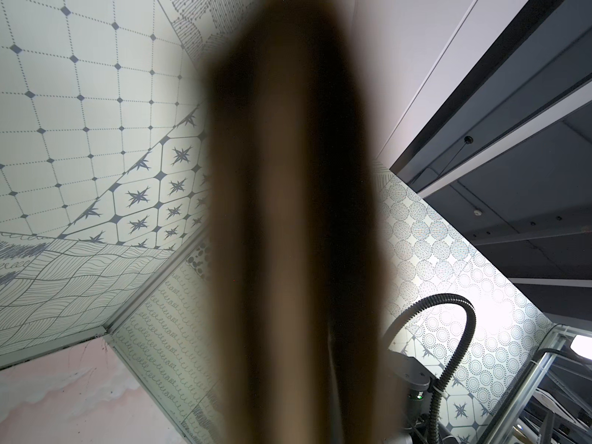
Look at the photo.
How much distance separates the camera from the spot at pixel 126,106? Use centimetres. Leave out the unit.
37
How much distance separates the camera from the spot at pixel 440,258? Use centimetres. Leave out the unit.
78
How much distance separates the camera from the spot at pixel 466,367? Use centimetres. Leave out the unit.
74
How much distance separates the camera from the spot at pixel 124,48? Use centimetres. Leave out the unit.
31
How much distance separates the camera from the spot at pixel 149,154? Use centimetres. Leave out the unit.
46
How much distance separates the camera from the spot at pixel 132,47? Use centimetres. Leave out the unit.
32
